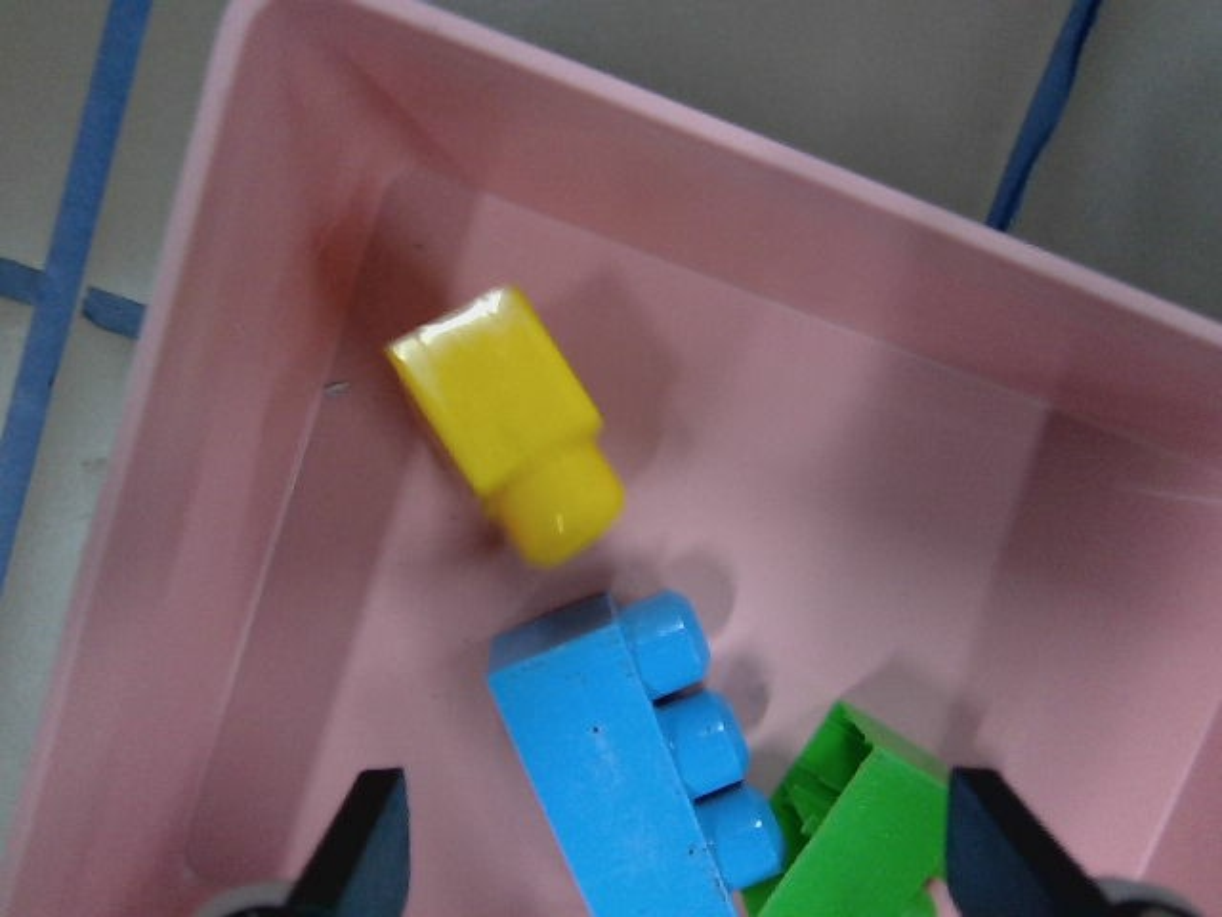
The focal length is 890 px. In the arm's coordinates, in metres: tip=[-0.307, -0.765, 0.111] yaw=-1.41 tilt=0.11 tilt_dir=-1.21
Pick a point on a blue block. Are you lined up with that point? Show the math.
Blue block: at (634, 763)
Spot straight below the gripper: (635, 656)
Gap right in the picture ≈ -0.001 m
Gap up in the picture ≈ -0.030 m
Picture right, in the arm's axes = (cos(yaw), sin(yaw)) = (cos(-1.41), sin(-1.41)) = (0.160, -0.987)
Picture up, in the arm's axes = (-sin(yaw), cos(yaw)) = (0.987, 0.160)
Move = gap right * picture right + gap up * picture up = -0.001 * (0.160, -0.987) + (-0.030) * (0.987, 0.160) = (-0.030, -0.004) m
Target = tip + move = (-0.307, -0.765) + (-0.030, -0.004) = (-0.337, -0.769) m
Length of the move = sqrt((-0.030)^2 + (-0.004)^2) = 0.030 m
Lined up (within 0.02 m)? 0.030 >= 0.02, so no
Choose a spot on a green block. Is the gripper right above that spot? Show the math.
Green block: at (860, 803)
Spot straight below the gripper: (635, 656)
Gap right in the picture ≈ 0.063 m
Gap up in the picture ≈ -0.046 m
Picture right, in the arm's axes = (cos(yaw), sin(yaw)) = (cos(-1.41), sin(-1.41)) = (0.160, -0.987)
Picture up, in the arm's axes = (-sin(yaw), cos(yaw)) = (0.987, 0.160)
Move = gap right * picture right + gap up * picture up = 0.063 * (0.160, -0.987) + (-0.046) * (0.987, 0.160) = (-0.035, -0.070) m
Target = tip + move = (-0.307, -0.765) + (-0.035, -0.070) = (-0.342, -0.835) m
Length of the move = sqrt((-0.035)^2 + (-0.070)^2) = 0.078 m
Lined up (within 0.02 m)? 0.078 >= 0.02, so no
